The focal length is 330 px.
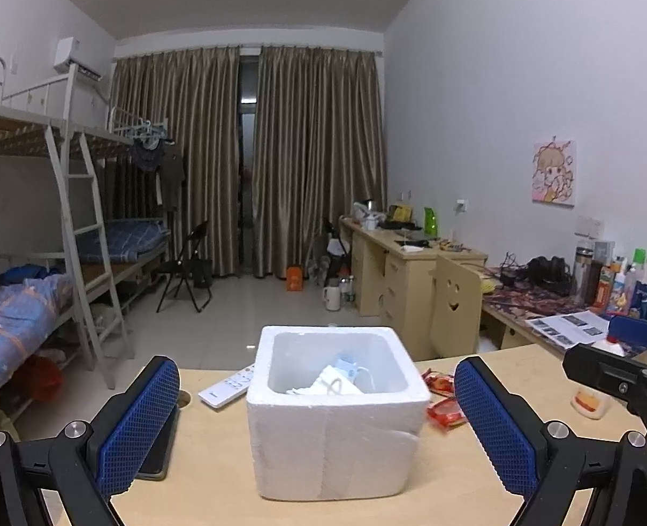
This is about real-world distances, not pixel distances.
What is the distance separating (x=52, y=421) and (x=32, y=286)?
0.677 metres

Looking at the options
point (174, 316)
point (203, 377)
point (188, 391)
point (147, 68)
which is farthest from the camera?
point (147, 68)

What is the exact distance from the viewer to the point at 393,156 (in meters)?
3.439

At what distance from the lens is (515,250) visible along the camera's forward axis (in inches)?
62.66

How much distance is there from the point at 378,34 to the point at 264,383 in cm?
432.5

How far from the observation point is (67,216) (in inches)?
50.03

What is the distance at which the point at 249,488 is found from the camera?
0.329m

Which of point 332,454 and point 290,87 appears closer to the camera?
point 332,454

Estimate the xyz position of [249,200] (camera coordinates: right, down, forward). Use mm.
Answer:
(-872, -739, 3760)

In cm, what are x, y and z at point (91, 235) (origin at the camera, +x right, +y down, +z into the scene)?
(-236.9, -27.6, 275.3)

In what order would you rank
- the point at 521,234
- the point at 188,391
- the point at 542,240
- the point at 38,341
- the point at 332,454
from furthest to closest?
1. the point at 521,234
2. the point at 542,240
3. the point at 38,341
4. the point at 188,391
5. the point at 332,454

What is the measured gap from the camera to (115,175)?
127.34 inches

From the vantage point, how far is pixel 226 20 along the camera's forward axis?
2954mm

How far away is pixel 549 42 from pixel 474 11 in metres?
0.820

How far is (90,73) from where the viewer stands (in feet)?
7.852

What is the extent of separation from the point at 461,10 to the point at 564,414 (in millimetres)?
2554

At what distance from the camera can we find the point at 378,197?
3.748 m

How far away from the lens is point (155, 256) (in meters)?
3.037

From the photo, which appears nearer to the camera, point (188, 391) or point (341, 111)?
point (188, 391)

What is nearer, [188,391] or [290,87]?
[188,391]

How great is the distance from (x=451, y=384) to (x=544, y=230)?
4.129 feet

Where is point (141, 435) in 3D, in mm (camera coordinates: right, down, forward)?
(-53, 51, 77)

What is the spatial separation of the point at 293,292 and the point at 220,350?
1341 millimetres
